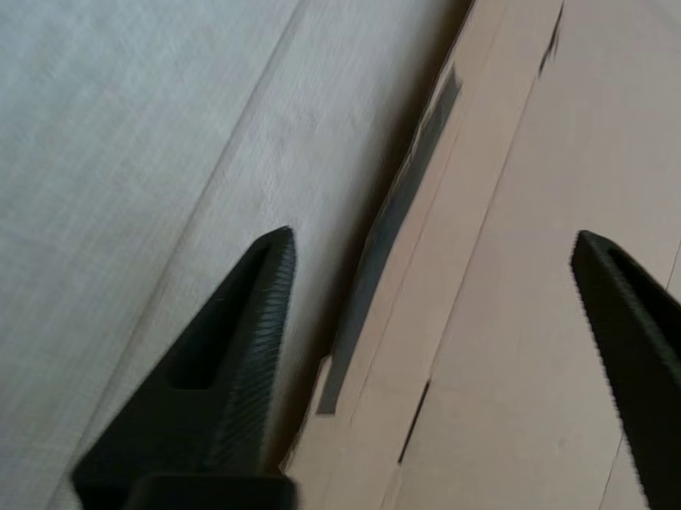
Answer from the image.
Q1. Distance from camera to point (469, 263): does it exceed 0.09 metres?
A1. Yes

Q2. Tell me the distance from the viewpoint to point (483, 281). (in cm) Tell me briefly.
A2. The z-distance from the camera to point (483, 281) is 21.5 centimetres.

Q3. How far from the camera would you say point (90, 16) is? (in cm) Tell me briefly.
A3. The camera is separated from point (90, 16) by 13.7 centimetres.

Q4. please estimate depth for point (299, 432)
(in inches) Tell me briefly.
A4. The estimated depth of point (299, 432) from the camera is 7.6 inches.

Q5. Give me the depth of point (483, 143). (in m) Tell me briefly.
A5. Point (483, 143) appears at a camera distance of 0.212 metres.

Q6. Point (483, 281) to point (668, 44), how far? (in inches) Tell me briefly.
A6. The estimated distance from point (668, 44) to point (483, 281) is 6.8 inches.

